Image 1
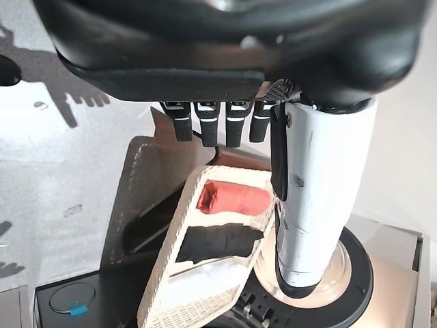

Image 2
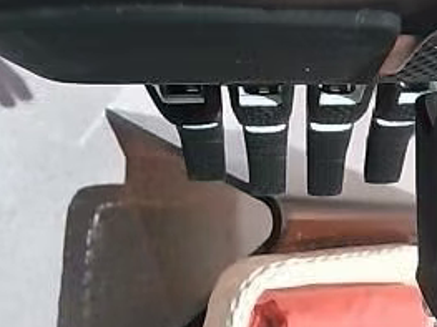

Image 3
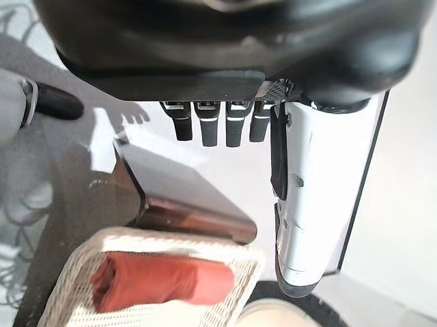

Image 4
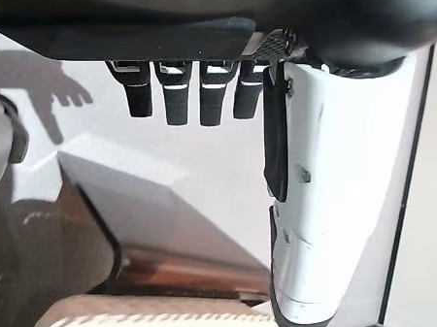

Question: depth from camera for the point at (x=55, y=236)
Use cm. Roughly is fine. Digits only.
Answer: 60

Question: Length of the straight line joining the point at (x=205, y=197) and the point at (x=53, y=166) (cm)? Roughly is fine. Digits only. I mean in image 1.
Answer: 40

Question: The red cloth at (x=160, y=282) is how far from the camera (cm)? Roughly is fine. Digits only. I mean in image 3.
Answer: 31

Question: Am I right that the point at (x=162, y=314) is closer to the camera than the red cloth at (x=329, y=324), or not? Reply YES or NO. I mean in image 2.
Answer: NO

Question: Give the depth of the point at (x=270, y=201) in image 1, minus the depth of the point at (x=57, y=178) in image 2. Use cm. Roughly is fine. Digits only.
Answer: -14

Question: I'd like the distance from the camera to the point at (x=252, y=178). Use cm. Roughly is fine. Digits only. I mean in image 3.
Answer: 93

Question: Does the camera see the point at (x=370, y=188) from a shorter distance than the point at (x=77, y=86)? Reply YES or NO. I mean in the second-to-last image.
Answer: NO

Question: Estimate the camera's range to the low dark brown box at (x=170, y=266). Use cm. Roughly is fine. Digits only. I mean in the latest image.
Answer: 35

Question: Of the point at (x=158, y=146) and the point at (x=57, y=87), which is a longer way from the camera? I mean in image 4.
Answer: point at (x=158, y=146)

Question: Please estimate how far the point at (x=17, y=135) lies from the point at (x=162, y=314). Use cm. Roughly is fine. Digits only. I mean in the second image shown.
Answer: 31

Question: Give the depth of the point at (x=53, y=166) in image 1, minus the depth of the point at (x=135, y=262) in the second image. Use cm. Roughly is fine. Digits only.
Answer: -21

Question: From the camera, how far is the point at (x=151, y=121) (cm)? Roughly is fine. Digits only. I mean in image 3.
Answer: 65

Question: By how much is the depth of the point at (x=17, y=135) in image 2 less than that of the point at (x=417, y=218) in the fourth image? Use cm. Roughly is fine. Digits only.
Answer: 82

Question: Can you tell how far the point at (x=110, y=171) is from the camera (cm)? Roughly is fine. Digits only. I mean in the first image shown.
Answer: 64

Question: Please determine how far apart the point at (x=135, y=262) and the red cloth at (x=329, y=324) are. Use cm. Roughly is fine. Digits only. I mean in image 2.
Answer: 39

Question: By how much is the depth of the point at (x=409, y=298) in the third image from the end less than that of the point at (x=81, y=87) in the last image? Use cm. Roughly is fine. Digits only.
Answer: 10

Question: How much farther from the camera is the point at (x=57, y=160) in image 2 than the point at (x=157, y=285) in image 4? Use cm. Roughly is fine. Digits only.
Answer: 35

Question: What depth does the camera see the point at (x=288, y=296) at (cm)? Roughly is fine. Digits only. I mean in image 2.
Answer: 41

